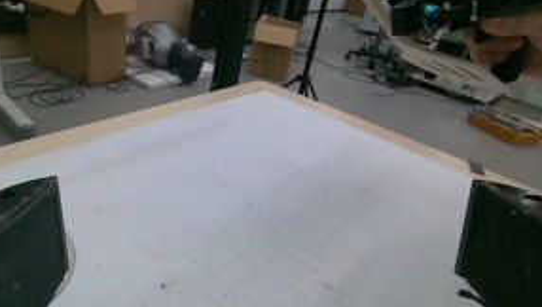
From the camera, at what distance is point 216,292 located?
334mm

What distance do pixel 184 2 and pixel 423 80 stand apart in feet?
6.863

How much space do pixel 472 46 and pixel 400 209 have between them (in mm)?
219

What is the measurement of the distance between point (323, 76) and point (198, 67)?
3.916ft

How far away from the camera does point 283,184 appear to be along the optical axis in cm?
51.4

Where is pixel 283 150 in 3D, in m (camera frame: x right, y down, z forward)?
(0.016, -0.004, 0.600)

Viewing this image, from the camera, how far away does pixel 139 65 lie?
2615mm

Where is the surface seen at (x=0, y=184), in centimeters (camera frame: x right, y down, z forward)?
(-27.8, 3.2, 39.1)

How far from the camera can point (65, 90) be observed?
2145 millimetres

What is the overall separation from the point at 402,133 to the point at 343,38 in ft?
6.955

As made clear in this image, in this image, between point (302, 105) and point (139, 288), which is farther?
point (302, 105)

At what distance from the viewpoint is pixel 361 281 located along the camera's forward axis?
0.389 meters

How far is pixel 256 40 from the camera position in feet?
9.531

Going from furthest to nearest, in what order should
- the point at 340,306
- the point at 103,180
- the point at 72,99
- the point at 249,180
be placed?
the point at 72,99 → the point at 249,180 → the point at 103,180 → the point at 340,306

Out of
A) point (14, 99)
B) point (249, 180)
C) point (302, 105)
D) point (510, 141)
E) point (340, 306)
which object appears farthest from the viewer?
point (510, 141)

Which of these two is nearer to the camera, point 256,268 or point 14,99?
point 256,268

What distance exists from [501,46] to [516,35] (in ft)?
0.052

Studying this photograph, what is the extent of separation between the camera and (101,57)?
224.2cm

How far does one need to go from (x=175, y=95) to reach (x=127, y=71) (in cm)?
38.4

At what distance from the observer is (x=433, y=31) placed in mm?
331

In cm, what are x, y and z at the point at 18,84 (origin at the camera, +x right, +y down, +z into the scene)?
(-136.6, -37.7, 208.3)

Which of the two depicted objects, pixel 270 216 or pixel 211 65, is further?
pixel 211 65

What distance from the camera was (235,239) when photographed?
0.400m
